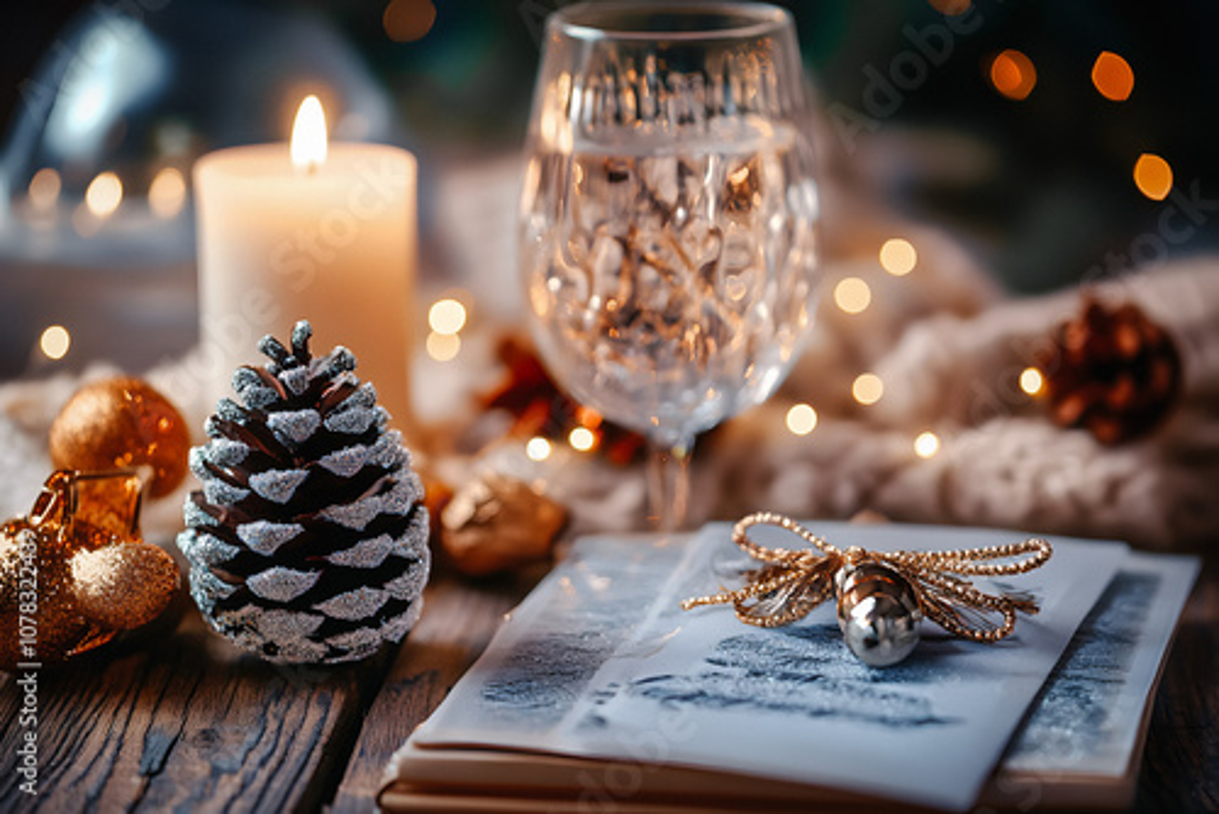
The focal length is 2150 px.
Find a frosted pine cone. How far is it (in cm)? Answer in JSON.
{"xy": [305, 513], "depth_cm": 53.7}
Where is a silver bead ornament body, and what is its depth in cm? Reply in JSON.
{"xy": [878, 612], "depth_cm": 51.7}
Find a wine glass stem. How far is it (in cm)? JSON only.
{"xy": [669, 483], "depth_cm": 64.7}
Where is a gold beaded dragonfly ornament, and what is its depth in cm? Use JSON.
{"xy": [878, 591], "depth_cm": 52.1}
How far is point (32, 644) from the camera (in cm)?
54.2
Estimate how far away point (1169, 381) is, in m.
0.69
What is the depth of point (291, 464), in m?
0.54
